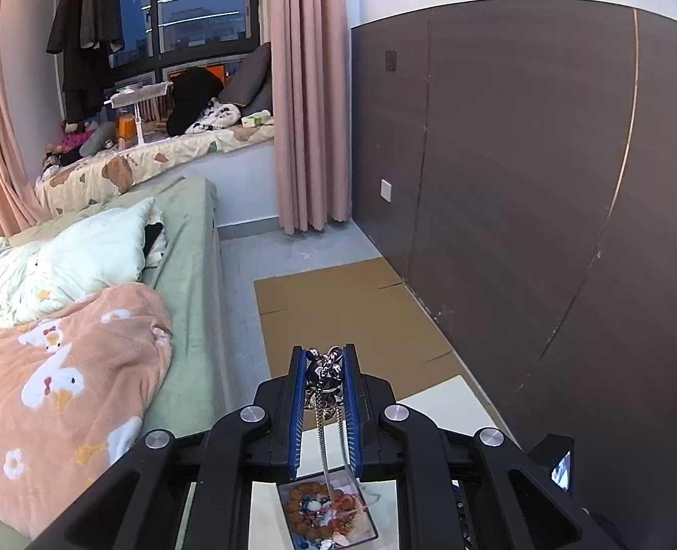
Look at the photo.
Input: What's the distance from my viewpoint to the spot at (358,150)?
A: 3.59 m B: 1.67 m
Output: B
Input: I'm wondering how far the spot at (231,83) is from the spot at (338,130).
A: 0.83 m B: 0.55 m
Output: A
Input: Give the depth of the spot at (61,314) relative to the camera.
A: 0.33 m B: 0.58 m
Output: B
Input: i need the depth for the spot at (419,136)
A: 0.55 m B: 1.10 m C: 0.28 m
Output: B
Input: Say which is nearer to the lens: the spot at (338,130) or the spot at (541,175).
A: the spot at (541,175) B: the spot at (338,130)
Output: A
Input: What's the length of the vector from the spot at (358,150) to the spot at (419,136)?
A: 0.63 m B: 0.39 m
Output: A
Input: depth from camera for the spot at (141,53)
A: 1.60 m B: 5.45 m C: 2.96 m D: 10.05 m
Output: A
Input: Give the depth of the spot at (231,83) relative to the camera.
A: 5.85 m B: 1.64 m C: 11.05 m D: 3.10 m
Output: B
